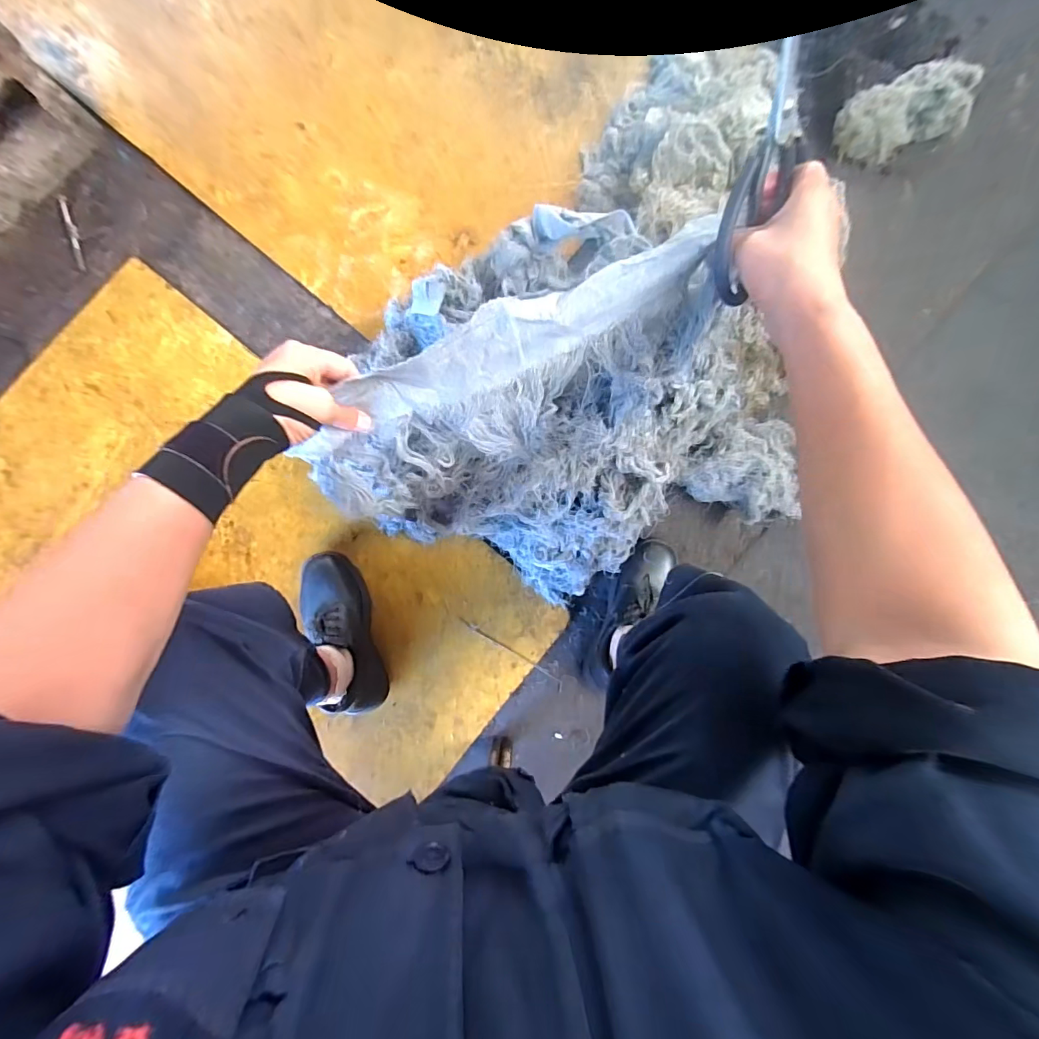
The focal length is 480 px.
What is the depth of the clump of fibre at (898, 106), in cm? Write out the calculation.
Opposite edges: (831, 143), (983, 76)
True size: about 30.8 cm
Size in the image = sqrt((983 - 831)^2 + (143 - 76)^2) = 166 px
Depth = focal length * true size / size in the image = 480 * 30.8 / 166 = 89.1 cm
